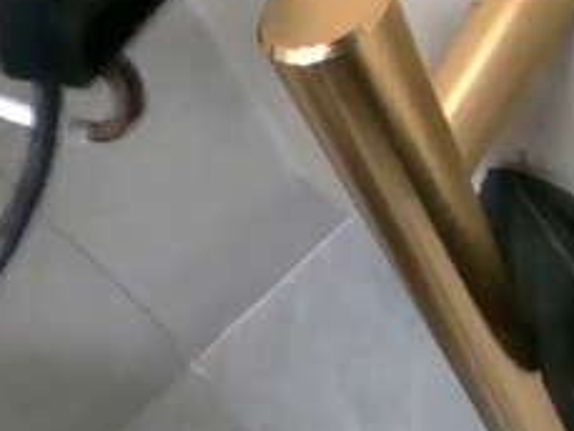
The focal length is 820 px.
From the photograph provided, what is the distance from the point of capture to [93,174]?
2.357 feet

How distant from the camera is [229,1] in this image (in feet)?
2.28

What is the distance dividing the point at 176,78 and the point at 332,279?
315mm

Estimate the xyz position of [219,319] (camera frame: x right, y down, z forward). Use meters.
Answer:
(-0.075, 0.112, 0.893)

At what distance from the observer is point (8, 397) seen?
31.68 inches

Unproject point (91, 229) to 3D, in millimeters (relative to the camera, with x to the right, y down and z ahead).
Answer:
(-182, 12, 747)

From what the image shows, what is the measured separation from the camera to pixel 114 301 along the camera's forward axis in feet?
2.64

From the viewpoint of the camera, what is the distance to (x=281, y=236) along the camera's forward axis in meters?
0.88

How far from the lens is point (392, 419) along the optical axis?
32.03 inches

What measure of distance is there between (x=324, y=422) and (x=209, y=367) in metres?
0.14

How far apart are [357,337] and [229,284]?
0.458 ft

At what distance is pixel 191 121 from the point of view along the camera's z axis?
29.34 inches

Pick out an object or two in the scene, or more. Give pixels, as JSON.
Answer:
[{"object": "handle", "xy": [409, 161]}]

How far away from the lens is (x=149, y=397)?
0.89 meters
